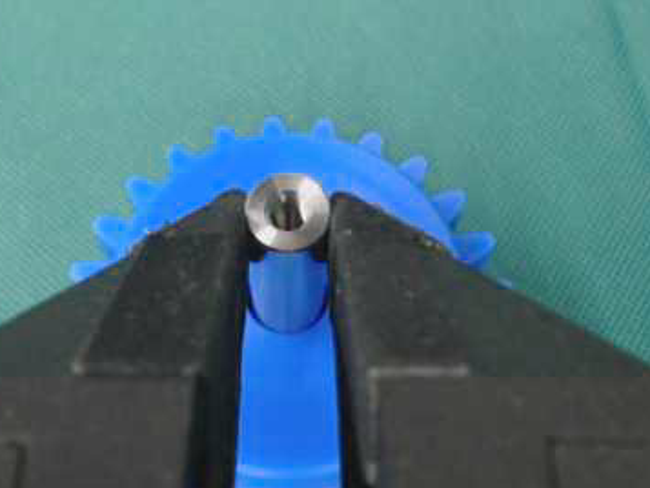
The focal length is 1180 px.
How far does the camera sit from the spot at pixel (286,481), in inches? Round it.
7 in.

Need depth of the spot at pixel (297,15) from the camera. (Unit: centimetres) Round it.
26 cm.

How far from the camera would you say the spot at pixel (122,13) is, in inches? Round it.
10 in.

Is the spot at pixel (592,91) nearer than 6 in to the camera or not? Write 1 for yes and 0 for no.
0

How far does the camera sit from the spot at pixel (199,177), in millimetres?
200 mm.

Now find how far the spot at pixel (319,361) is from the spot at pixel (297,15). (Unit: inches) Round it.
4 in.

